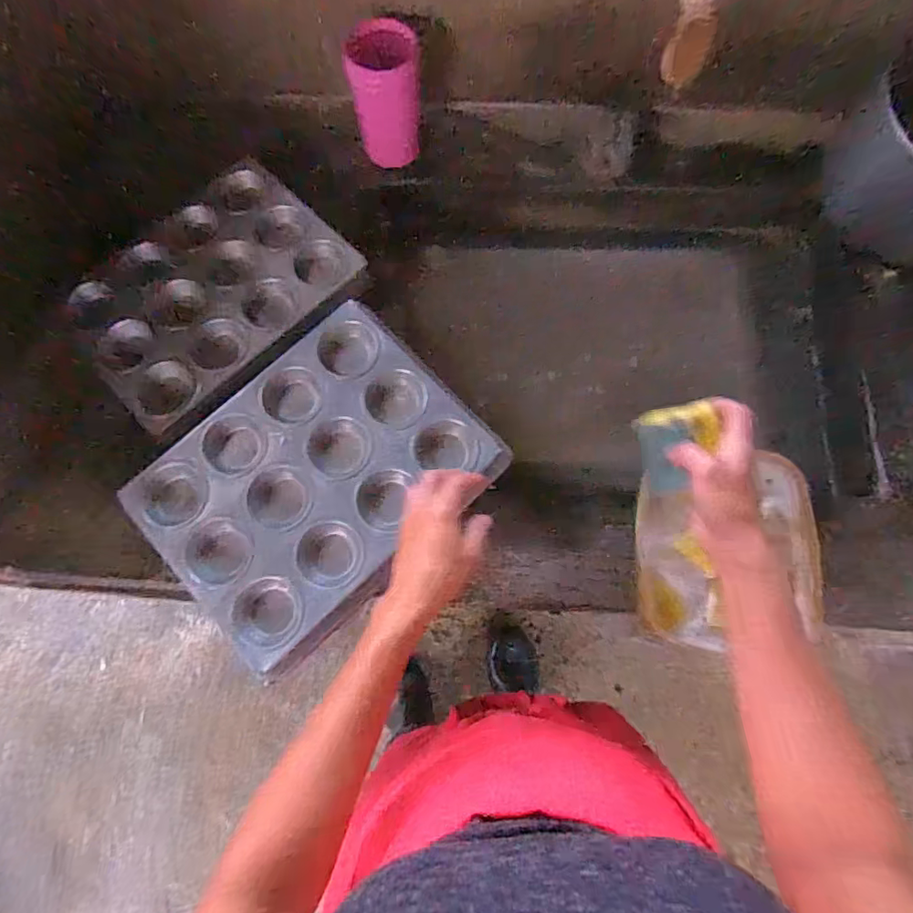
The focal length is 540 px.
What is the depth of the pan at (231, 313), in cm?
66.2
